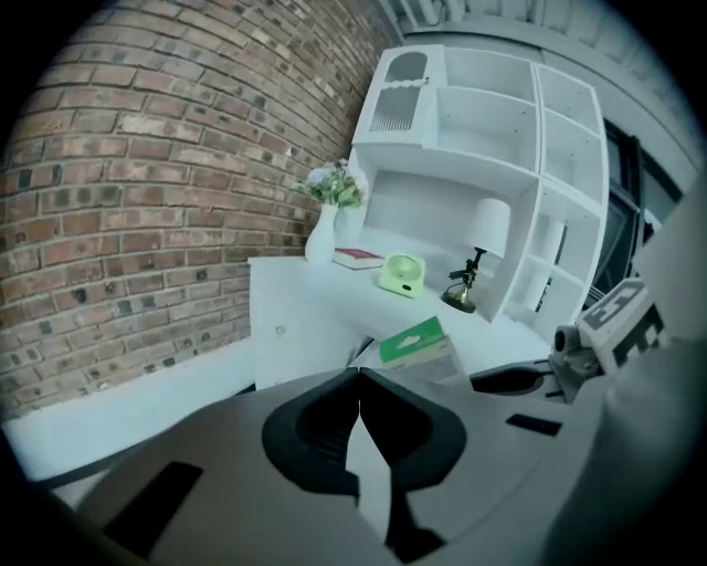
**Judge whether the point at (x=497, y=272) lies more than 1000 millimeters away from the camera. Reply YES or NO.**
NO

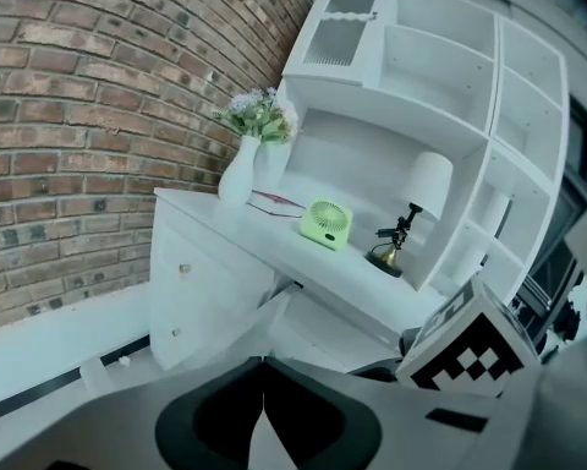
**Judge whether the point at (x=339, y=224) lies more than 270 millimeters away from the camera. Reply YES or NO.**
YES

